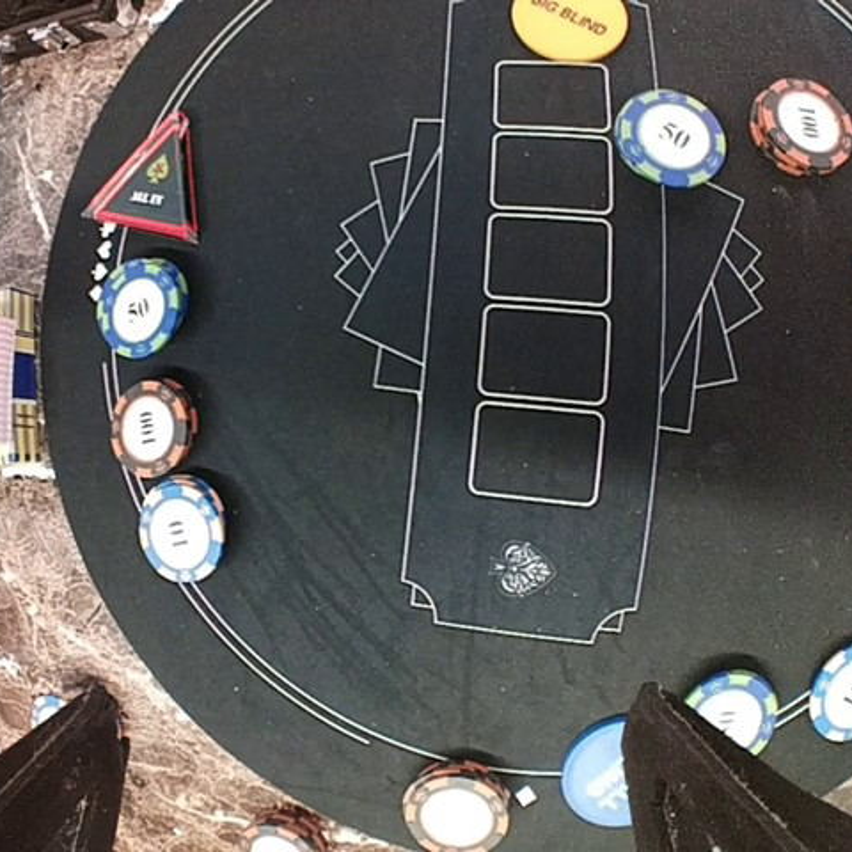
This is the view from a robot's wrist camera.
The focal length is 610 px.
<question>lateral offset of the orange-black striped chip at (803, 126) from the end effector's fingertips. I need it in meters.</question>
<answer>Should be 0.16 meters right.</answer>
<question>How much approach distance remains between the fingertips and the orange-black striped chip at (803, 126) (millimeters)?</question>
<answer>Still 139 millimeters.</answer>
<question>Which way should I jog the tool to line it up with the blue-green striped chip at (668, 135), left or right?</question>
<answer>Right, that's it.</answer>
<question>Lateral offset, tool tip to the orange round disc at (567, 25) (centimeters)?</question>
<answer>Roughly 8 centimeters right.</answer>
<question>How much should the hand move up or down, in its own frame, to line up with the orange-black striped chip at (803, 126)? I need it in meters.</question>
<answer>You'd move 0.12 meters up.</answer>
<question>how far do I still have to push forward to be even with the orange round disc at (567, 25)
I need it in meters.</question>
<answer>Close to 0.19 meters.</answer>
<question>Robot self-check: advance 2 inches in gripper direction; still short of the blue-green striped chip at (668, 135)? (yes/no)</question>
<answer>Yes.</answer>
